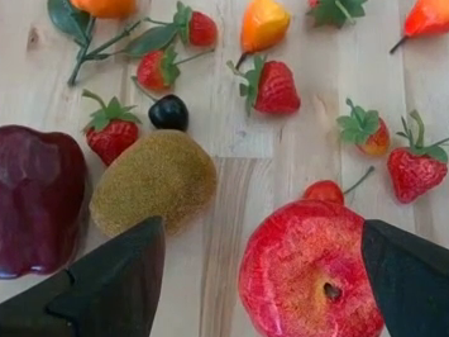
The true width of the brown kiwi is 2.7 inches.
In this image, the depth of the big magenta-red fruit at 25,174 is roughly 8.2 inches.
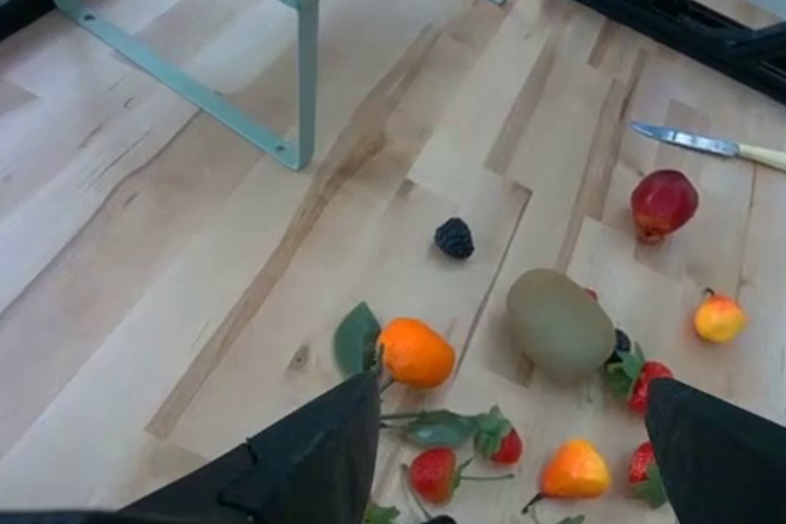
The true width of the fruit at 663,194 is 1.9 inches.
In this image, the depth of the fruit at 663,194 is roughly 15.9 inches.
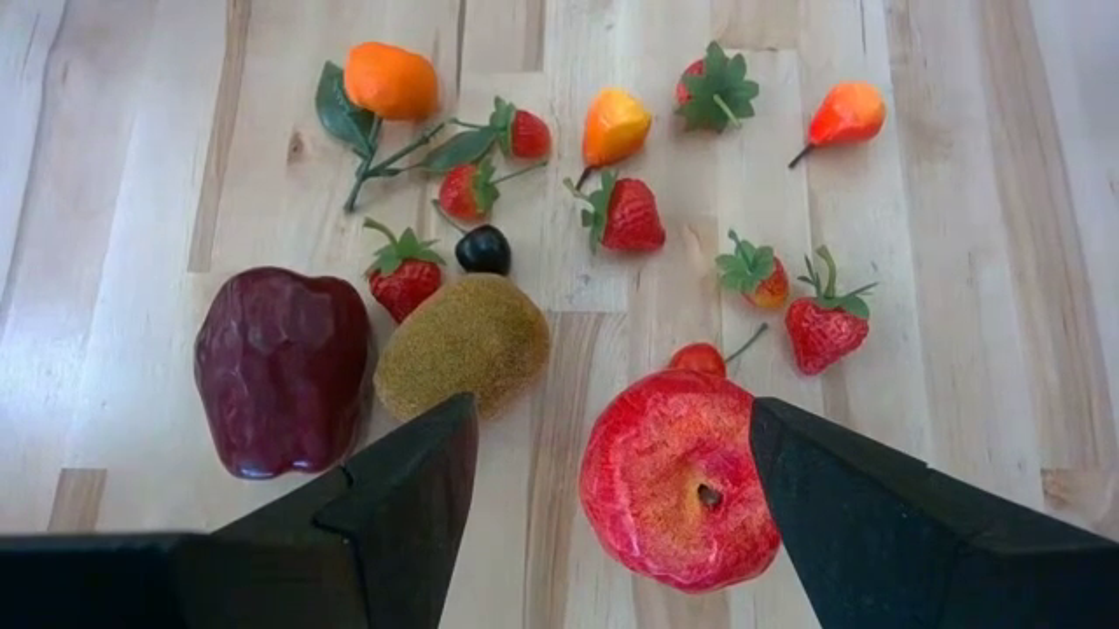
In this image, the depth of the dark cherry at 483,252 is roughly 10.0 inches.
